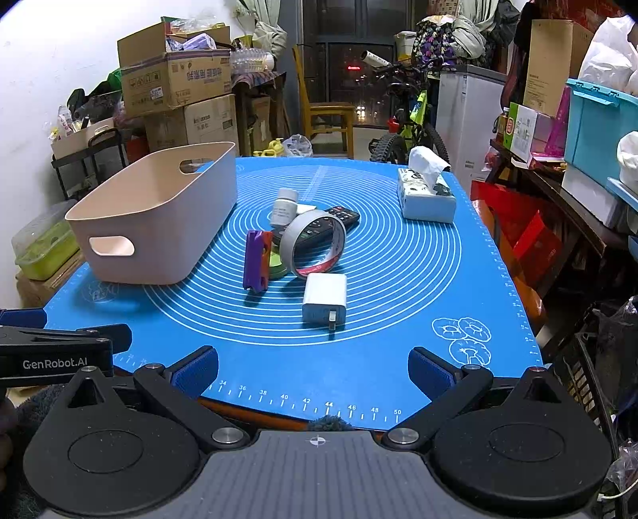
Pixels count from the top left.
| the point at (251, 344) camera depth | 28.0 centimeters |
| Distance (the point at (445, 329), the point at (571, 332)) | 67.8 centimeters |
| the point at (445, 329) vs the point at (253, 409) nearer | the point at (253, 409) |
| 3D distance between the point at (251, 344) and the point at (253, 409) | 7.1 centimeters |
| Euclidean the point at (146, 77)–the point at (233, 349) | 104.5 centimeters |
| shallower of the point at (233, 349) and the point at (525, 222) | the point at (233, 349) |
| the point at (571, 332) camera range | 62.5 centimeters |
